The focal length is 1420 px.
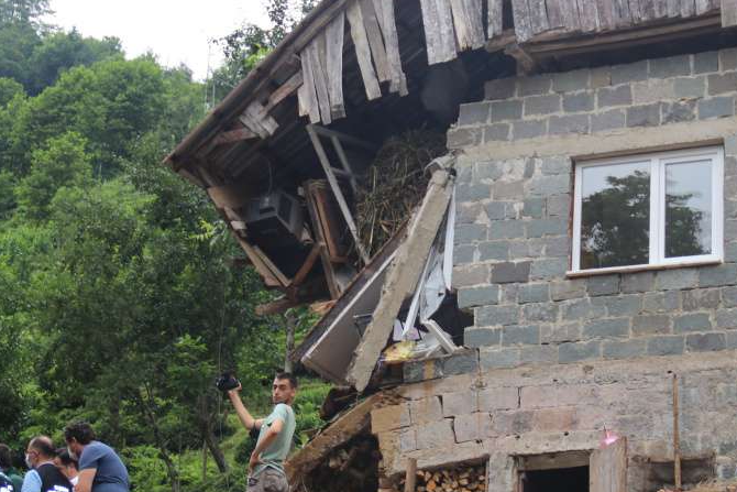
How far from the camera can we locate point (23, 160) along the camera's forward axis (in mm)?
57999

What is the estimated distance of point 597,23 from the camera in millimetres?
13104

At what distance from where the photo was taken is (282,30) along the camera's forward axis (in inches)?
1232

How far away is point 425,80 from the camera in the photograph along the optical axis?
1479cm

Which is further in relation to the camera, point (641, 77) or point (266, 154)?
point (266, 154)

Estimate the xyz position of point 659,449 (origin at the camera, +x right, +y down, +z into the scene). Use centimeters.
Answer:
(247, 172, 1198)

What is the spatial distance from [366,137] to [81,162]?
37.4 metres

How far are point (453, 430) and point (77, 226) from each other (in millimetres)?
11560

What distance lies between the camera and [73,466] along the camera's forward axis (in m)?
11.4

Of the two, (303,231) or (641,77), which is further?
(303,231)

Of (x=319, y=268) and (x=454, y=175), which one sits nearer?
(x=454, y=175)

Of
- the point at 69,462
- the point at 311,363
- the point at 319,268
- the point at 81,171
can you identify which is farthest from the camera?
the point at 81,171

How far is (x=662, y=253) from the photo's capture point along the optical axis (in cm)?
1259

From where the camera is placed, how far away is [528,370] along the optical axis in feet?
41.8

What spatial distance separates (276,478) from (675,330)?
3.76 m

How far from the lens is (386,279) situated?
13.5 m

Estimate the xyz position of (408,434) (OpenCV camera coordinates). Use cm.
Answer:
(37, 173, 1302)

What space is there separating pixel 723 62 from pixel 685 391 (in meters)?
3.09

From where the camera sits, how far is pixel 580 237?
42.7 ft

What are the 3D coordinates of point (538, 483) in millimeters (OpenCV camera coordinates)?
(1604, 2241, 13356)

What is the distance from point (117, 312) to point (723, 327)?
38.3ft

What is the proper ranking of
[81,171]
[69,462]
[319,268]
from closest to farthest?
[69,462]
[319,268]
[81,171]

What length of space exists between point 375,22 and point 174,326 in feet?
28.8
